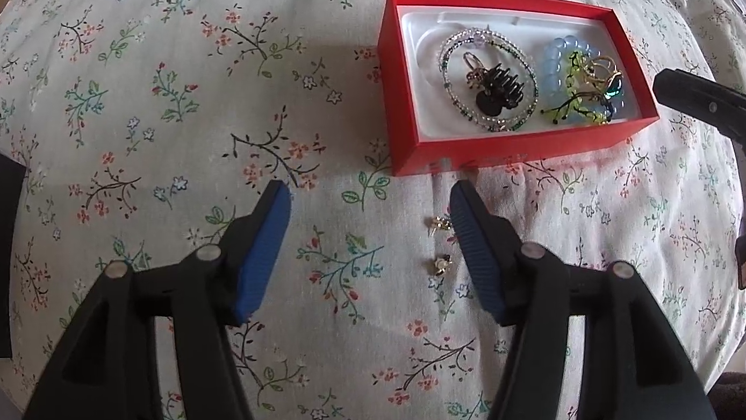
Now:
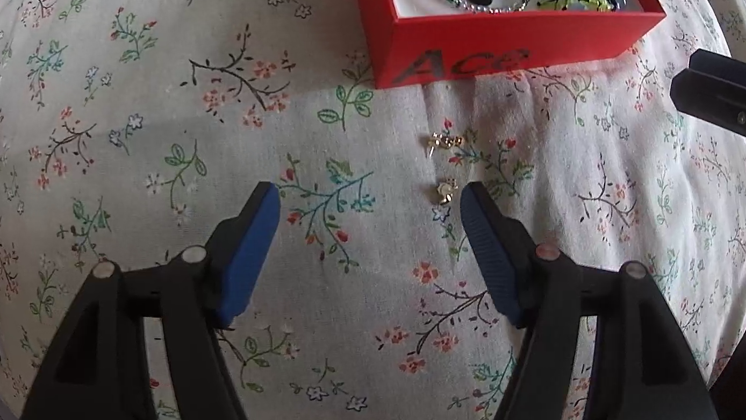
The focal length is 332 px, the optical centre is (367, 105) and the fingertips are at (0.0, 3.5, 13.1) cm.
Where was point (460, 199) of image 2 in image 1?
[453, 271]
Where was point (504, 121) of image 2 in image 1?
[498, 210]
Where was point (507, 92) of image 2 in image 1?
[504, 184]
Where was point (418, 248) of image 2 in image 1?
[413, 308]
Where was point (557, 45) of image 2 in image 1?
[554, 146]
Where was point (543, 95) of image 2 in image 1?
[535, 188]
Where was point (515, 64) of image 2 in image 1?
[515, 159]
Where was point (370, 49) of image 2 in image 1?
[391, 143]
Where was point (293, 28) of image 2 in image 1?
[324, 113]
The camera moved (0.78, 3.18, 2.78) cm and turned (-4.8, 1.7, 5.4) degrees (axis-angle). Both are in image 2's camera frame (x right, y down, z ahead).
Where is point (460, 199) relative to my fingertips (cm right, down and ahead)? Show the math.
In image 1: (453, 271)
Lens distortion: too large to triangulate
Estimated depth ≈ 14.9 cm
Right of the camera ≈ 4.4 cm
Down from the camera ≈ 4.5 cm
Offset = (right, down, depth) - fingertips = (4.4, 4.5, 14.9) - (0.0, 3.5, 13.1) = (4.4, 1.0, 1.8) cm
Between the fingers? maybe
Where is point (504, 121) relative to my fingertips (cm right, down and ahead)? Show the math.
In image 1: (498, 210)
Lens distortion: too large to triangulate
Estimated depth ≈ 15.9 cm
Right of the camera ≈ 7.0 cm
Down from the camera ≈ 0.9 cm
Offset = (right, down, depth) - fingertips = (7.0, 0.9, 15.9) - (0.0, 3.5, 13.1) = (7.0, -2.6, 2.8) cm
Between the fingers? no
